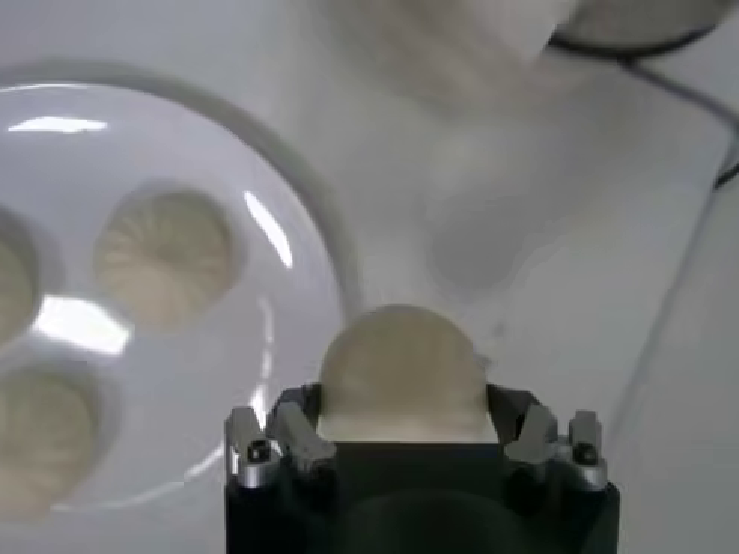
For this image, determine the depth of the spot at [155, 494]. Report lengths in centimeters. Around 37.1 centimeters.
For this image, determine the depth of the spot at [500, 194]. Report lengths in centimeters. Around 44.5 centimeters.
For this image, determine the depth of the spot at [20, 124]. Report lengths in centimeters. Around 31.6 centimeters.
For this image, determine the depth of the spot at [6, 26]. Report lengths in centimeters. Around 32.8 centimeters.
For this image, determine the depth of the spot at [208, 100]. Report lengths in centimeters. Around 36.7 centimeters.
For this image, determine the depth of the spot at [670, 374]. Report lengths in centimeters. Around 49.0 centimeters.
